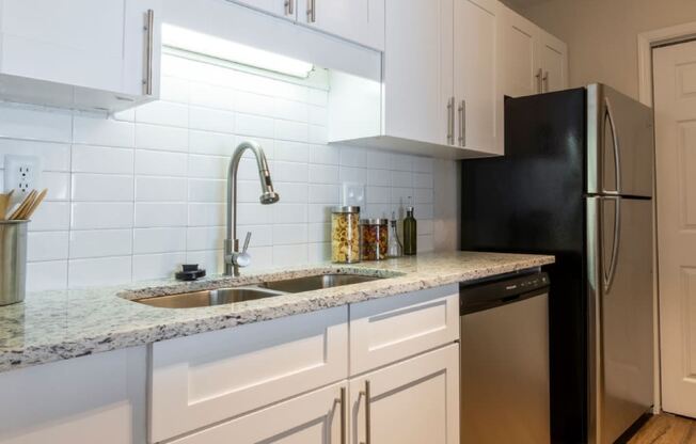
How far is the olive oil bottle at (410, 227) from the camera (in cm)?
236.9
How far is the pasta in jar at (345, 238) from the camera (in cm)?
197.0
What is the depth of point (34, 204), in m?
1.128
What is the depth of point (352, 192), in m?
2.143
